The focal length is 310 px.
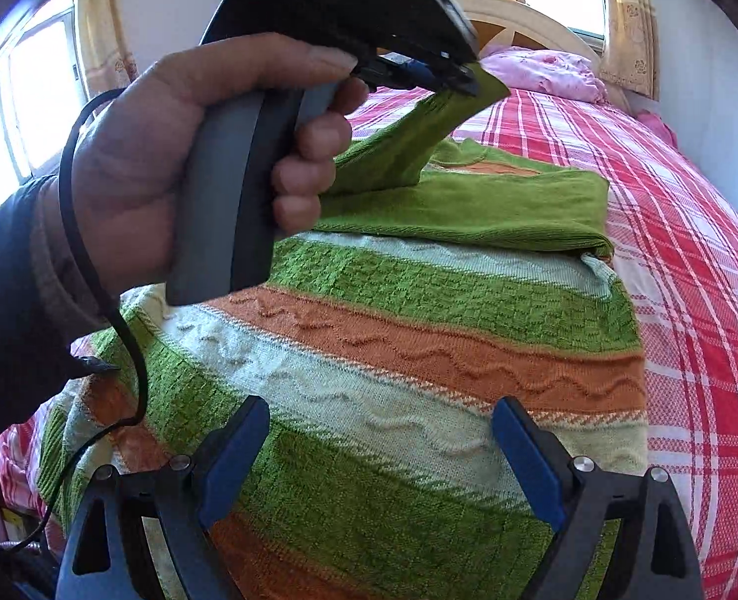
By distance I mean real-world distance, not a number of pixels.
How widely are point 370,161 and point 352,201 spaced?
0.039 meters

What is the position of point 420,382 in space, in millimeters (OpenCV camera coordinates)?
(21, 33, 120)

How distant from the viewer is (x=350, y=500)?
3.56 inches

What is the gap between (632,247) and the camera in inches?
6.83

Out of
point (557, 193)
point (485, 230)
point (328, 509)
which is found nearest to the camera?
point (328, 509)

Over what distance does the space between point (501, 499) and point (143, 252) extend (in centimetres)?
13.9

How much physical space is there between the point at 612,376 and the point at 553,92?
3.913 feet

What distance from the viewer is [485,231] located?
179 millimetres

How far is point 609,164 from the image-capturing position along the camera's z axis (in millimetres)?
285

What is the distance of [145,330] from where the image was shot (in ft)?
0.569

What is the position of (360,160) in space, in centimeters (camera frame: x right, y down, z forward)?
(-0.7, -10.3, 21.0)

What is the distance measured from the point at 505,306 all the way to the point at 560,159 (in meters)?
0.287

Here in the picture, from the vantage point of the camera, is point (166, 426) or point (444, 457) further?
point (166, 426)

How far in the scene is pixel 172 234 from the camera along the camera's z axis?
7.7 centimetres

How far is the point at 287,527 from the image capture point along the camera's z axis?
3.33 inches

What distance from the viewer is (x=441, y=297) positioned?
6.15 inches

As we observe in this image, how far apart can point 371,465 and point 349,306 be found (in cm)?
8.4

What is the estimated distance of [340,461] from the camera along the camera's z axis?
10.2 cm

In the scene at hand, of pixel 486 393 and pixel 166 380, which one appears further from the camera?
pixel 166 380

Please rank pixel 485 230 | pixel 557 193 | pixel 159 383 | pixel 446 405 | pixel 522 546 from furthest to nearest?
pixel 557 193 > pixel 485 230 > pixel 159 383 > pixel 446 405 > pixel 522 546

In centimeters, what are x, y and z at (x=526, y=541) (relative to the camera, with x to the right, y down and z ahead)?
(5.2, 8.0, 6.7)

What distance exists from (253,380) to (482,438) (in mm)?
104

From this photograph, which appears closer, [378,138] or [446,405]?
[446,405]
